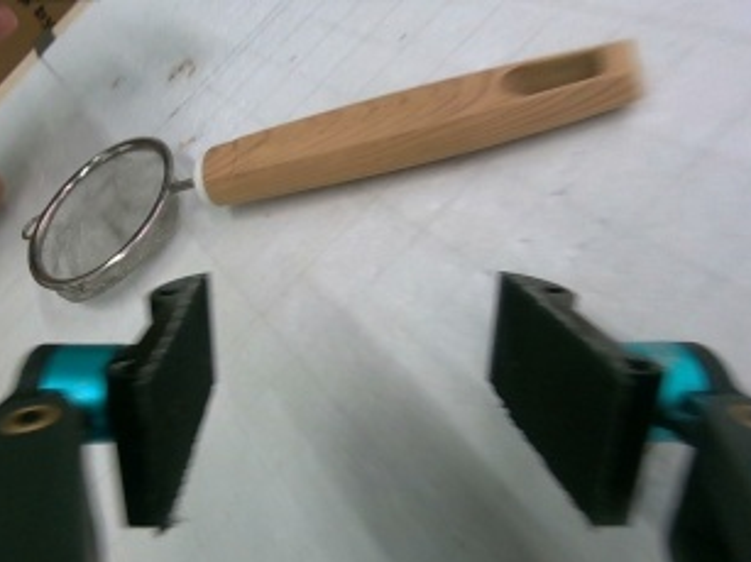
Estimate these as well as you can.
**Tell me the width of the wooden handle at (429, 123) in the real world. Use centimeters.**
Roughly 1.9 cm.

**I'd like the real length of the wooden handle at (429, 123), please. Use centimeters.**
I make the wooden handle at (429, 123) about 11.9 cm.

**Give the depth of the wooden handle at (429, 123) relative to the camera. Use centimeters.**
Around 13.6 cm.

